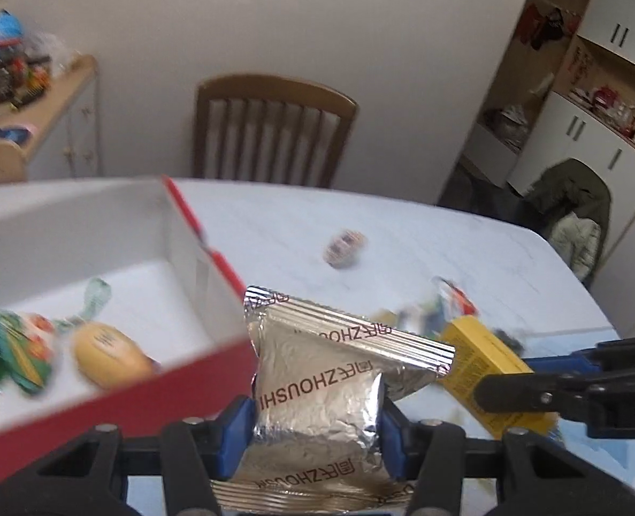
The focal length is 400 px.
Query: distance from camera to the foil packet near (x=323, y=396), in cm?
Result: Roughly 14.0 cm.
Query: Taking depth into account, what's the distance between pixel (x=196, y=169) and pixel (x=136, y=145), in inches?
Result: approx 9.4 in
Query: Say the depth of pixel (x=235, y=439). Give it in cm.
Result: About 11.2 cm from the camera.
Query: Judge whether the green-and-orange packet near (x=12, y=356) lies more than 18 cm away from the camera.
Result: Yes
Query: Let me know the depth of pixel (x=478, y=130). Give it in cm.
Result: Close to 301.2 cm.
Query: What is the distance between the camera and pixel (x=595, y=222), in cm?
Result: The depth is 131.0 cm.
